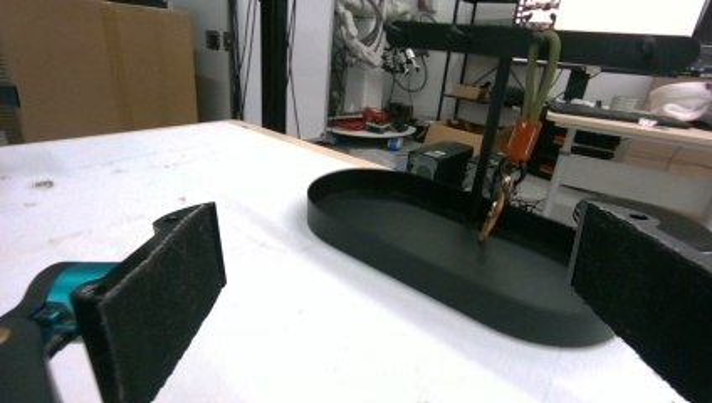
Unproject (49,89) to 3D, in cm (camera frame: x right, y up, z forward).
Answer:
(-123.9, 45.0, 146.6)

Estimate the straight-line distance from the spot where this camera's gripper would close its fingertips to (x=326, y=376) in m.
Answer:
0.132

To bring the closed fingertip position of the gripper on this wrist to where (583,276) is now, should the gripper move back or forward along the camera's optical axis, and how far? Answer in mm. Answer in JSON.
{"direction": "back", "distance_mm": 23}

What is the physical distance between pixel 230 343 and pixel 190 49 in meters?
1.964

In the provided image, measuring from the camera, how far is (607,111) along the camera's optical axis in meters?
1.344

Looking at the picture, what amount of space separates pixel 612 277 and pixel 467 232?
303 millimetres

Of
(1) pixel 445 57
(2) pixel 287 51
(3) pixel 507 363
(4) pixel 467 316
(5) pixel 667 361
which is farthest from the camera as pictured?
(1) pixel 445 57

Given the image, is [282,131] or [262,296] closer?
[262,296]

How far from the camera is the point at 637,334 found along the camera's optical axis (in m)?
0.074

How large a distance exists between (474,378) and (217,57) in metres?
2.389

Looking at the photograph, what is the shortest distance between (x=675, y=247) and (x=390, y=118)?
336.6 cm

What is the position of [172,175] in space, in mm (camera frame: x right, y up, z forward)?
(-231, 32, 458)

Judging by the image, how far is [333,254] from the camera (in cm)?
32.0

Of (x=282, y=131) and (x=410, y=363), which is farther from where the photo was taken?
(x=282, y=131)

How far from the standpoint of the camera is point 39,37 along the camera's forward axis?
1.394 m

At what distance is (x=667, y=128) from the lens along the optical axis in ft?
3.961

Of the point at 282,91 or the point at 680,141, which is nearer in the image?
the point at 680,141

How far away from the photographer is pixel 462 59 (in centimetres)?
323.9

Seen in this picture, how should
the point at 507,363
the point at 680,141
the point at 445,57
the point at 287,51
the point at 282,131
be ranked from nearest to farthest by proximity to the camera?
the point at 507,363
the point at 680,141
the point at 287,51
the point at 282,131
the point at 445,57

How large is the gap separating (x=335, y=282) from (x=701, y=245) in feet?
3.295

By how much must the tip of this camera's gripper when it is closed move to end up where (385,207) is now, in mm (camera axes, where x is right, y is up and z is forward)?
(25, -1, 303)

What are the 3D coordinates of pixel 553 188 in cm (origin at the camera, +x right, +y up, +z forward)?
(92.6, 5.6, 170.5)

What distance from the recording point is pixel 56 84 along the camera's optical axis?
4.837 feet

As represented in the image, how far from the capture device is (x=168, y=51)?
5.684ft

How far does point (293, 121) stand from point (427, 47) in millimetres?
2319

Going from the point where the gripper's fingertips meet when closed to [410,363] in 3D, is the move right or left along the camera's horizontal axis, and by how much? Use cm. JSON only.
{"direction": "right", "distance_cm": 2.4}

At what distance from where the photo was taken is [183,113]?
1.883m
